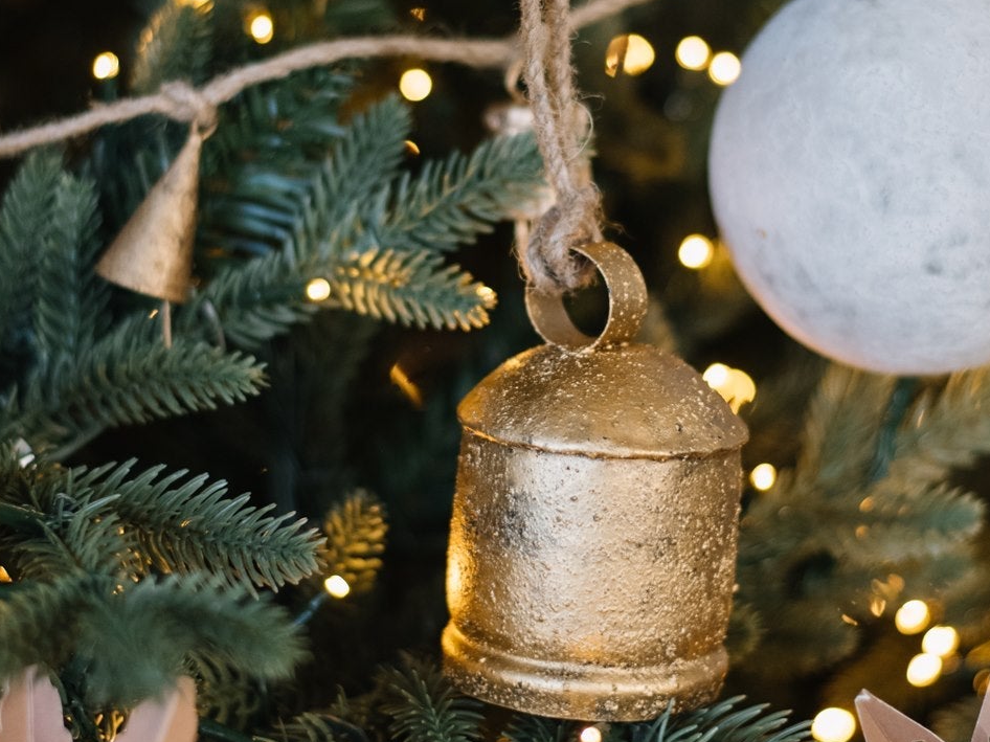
Prompt: If you measured the gold metal bell ornament at (595,520) with a tape, what would you get along its longest side? Answer in m. Roughly is fine. Reply in plain English.
Response: close to 0.10 m

Prompt: Could a parallel gripper set to 0.13 m close around the gold metal bell ornament at (595,520)? Yes or no?
Response: yes

Prompt: Give me the depth of the gold metal bell ornament at (595,520). Answer in m. Roughly is fine. Reply in plain English.
Response: Approximately 0.44 m.

Prompt: What's the distance from my viewpoint to the white textured glass ball ornament at (919,160)? Answer in m. Roughly is fine. Reply in plain English.
Response: Approximately 0.46 m.

